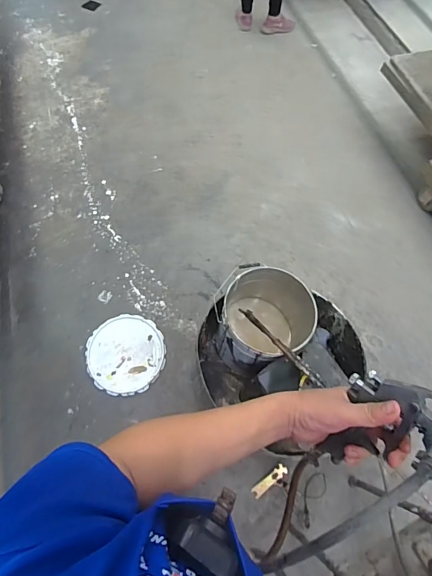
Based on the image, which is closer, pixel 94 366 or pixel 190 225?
pixel 94 366

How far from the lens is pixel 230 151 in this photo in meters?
1.994

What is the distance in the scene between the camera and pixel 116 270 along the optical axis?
5.384 ft

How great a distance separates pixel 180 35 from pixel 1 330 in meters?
2.031

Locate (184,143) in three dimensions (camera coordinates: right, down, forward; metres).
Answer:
(-0.173, -0.787, 1.976)

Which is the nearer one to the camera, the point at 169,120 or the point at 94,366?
the point at 94,366

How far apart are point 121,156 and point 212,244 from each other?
68.1cm

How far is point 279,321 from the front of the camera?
147.1 cm

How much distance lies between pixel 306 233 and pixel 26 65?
187.8 centimetres

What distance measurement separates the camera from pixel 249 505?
1379mm

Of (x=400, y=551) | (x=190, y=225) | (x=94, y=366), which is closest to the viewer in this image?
(x=400, y=551)

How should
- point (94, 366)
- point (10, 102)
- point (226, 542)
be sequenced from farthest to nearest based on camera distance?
point (10, 102)
point (94, 366)
point (226, 542)

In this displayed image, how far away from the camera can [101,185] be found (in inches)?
70.75

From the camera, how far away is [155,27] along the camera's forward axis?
89.01 inches

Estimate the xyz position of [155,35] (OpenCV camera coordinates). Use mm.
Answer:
(-382, -1612, 2233)

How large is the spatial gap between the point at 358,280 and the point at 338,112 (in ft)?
3.038

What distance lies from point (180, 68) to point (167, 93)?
21.8cm

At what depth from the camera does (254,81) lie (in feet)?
7.032

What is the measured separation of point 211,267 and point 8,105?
1.456 metres

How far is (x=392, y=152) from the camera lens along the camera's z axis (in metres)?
2.126

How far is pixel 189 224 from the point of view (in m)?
1.750

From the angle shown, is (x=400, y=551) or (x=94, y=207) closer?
(x=400, y=551)

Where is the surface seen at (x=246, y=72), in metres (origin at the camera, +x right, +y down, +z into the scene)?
(0.187, -1.298, 2.168)
